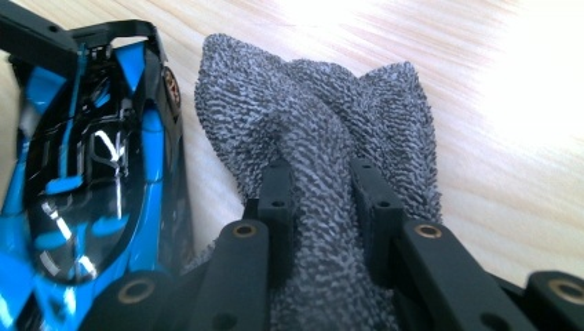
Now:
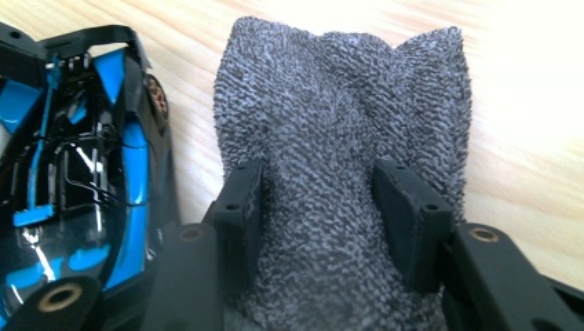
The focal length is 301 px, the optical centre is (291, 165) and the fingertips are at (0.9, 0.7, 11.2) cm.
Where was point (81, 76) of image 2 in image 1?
[105, 65]
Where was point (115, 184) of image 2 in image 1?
[134, 162]
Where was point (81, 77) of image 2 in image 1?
[105, 66]
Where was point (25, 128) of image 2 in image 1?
[53, 110]
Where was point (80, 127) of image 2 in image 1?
[104, 110]
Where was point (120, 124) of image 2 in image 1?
[140, 110]
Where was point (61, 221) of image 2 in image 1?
[87, 191]
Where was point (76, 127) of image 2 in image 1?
[100, 110]
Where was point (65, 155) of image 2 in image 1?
[91, 134]
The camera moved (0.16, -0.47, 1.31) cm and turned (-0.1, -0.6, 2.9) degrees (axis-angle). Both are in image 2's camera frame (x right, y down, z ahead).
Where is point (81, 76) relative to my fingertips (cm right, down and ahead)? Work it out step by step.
Same point in image 1: (105, 65)
Lens distortion: small
With the camera's turn undone = (105, 65) rotated by (0.1, 0.6, -2.9) degrees = (104, 74)
Parallax in x = 104 − 81 = 23 px
Pixels from centre = 104 − 291 = -187 px
Depth = (focal length × move right − pixels from centre × move ahead) / parallax = (301 × 0.16 − (-187) × 1.31) / 23 = (48.16 − (-244.97)) / 23 = 293.13 / 23 = 12.7 cm
Right of the camera = (x − centre x) × depth / focal length = (81 − 291) × 12.7 / 301 = -8.9 cm
Down from the camera = (y − centre y) × depth / focal length = (76 − 165) × 12.7 / 301 = -3.8 cm
From the fingertips = (right, down, depth) − fingertips = (-8.9, -3.8, 12.7) − (0.9, 0.7, 11.2) = (-9.8, -4.5, 1.5) cm
If I closed now, would that point be between the fingertips? no
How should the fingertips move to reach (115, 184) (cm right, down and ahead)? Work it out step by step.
Same point in image 1: (134, 162)
Lens distortion: small
With the camera's turn undone = (134, 162) rotated by (0.1, 0.6, -2.9) degrees = (138, 169)
Parallax in x = 138 − 115 = 23 px
Pixels from centre = 138 − 291 = -153 px
Depth = (focal length × move right − pixels from centre × move ahead) / parallax = (301 × 0.16 − (-153) × 1.31) / 23 = (48.16 − (-200.43)) / 23 = 248.59 / 23 = 10.8 cm
Right of the camera = (x − centre x) × depth / focal length = (115 − 291) × 10.8 / 301 = -6.3 cm
Down from the camera = (y − centre y) × depth / focal length = (184 − 165) × 10.8 / 301 = 0.7 cm
From the fingertips = (right, down, depth) − fingertips = (-6.3, 0.7, 10.8) − (0.9, 0.7, 11.2) = (-7.2, 0.0, -0.4) cm
If I closed now, would that point be between the fingertips? no
